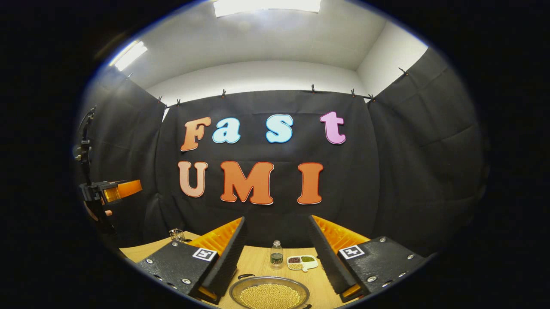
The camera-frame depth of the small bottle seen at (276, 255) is 46.0 cm.
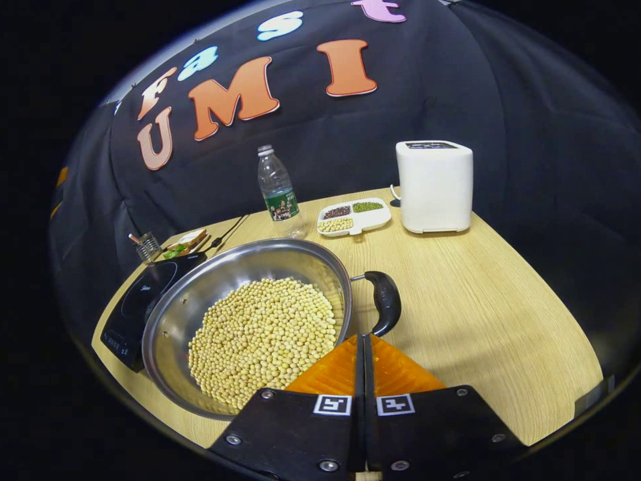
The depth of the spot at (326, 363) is 10.2 cm.
